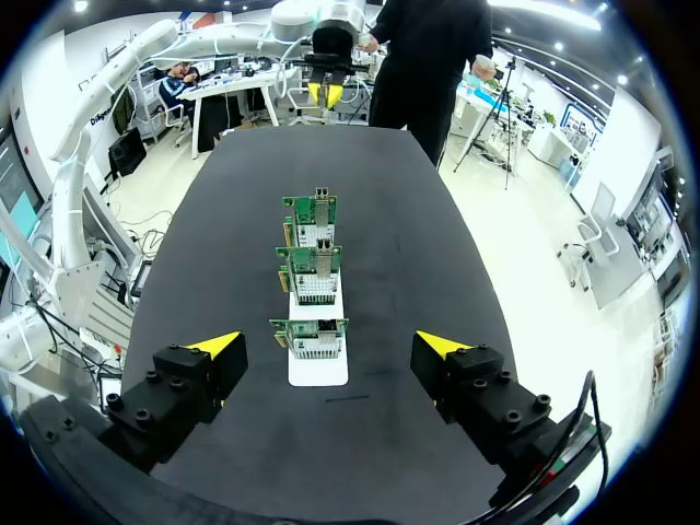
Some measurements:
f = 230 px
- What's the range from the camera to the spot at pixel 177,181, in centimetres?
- About 179.8 cm.
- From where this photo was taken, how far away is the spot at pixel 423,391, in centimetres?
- About 26.5 cm.
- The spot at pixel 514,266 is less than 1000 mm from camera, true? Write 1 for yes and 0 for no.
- 0
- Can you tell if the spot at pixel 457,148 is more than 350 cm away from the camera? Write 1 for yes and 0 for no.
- 0
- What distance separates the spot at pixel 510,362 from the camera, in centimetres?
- About 27.6 cm.
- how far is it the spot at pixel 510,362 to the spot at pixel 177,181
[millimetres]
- About 2578 mm.
